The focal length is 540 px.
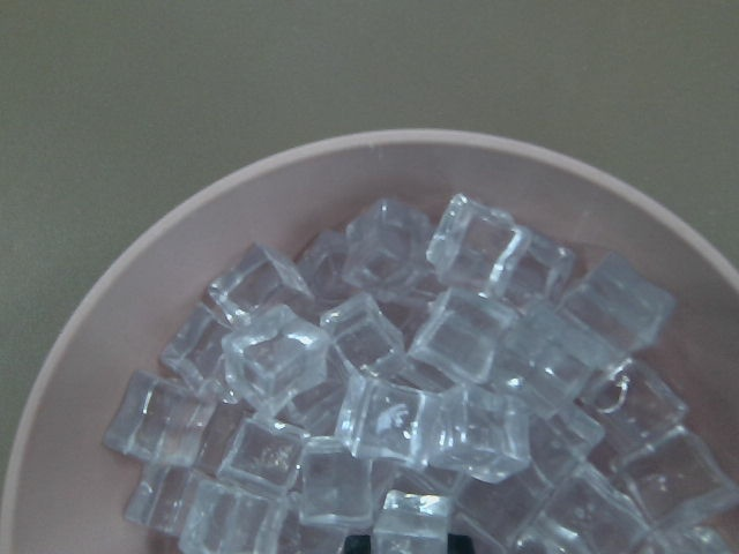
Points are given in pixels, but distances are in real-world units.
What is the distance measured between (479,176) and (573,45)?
0.436 ft

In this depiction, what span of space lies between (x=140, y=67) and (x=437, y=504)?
0.732 feet

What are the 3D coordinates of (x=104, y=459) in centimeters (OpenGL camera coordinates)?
(-7.9, -5.3, -15.9)

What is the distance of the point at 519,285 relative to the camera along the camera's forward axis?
0.515 feet

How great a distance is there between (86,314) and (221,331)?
38 millimetres

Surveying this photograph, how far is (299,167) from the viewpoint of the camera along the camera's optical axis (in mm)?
138

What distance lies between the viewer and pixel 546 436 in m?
0.159

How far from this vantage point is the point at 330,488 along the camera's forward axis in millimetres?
161

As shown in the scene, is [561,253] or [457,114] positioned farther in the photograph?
[457,114]

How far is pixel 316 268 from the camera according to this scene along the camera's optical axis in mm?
165

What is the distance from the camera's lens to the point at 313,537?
0.537 ft

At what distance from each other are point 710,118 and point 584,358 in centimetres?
14.5

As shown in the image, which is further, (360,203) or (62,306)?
(62,306)

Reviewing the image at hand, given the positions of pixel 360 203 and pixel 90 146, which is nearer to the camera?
pixel 360 203

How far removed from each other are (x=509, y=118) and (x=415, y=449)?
15.1 centimetres

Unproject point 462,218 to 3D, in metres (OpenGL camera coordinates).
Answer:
(0.026, 0.018, -0.154)

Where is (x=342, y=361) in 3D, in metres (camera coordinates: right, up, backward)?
(-0.008, -0.025, -0.162)

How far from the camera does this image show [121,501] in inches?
6.49

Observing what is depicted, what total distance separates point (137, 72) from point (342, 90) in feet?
0.309

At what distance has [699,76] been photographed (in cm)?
23.1

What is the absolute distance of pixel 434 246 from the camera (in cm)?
15.7
